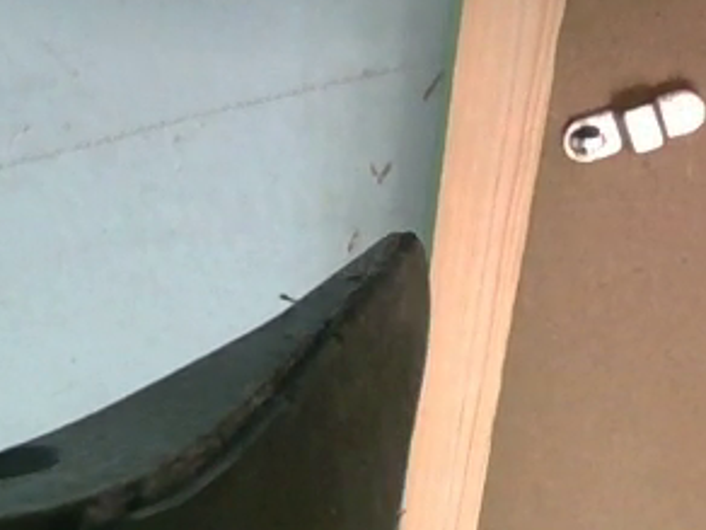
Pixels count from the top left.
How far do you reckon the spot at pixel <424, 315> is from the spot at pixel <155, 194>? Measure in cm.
6.1
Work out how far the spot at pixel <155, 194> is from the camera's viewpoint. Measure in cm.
19.2
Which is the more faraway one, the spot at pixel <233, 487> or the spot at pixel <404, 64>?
spot at pixel <404, 64>
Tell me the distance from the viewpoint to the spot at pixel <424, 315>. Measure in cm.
15.3
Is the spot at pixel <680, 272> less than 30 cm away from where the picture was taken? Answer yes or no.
Yes.
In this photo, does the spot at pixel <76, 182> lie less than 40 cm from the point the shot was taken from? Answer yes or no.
Yes.
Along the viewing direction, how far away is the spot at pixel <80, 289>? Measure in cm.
20.5
